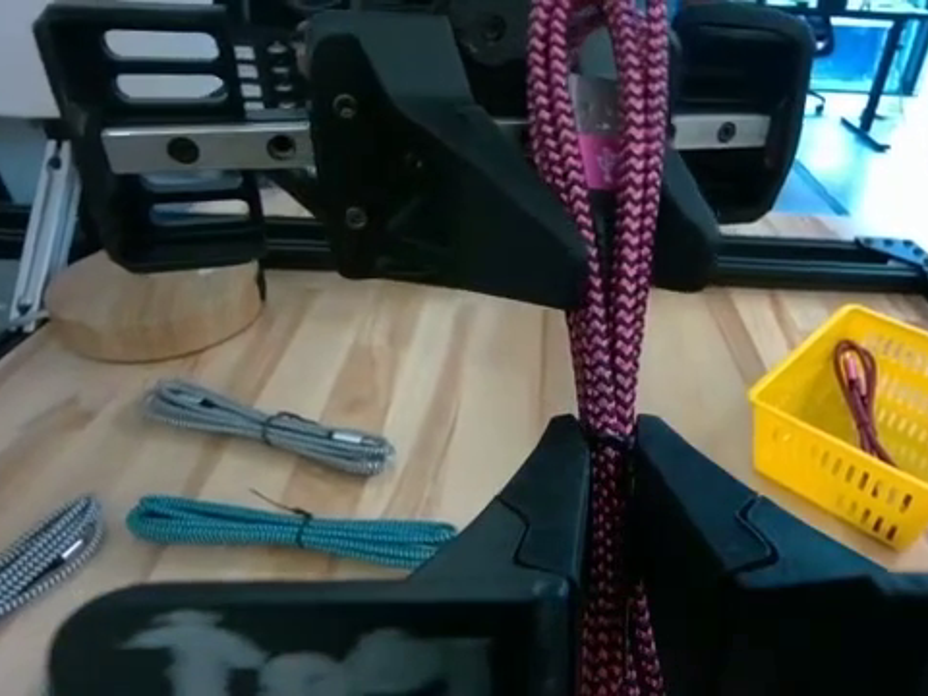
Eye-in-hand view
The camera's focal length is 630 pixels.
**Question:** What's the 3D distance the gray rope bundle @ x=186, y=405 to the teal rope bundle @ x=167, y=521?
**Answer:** 94 millimeters

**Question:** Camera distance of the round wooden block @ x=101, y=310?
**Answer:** 425 millimeters

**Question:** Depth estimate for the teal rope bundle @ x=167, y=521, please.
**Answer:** 305 millimeters

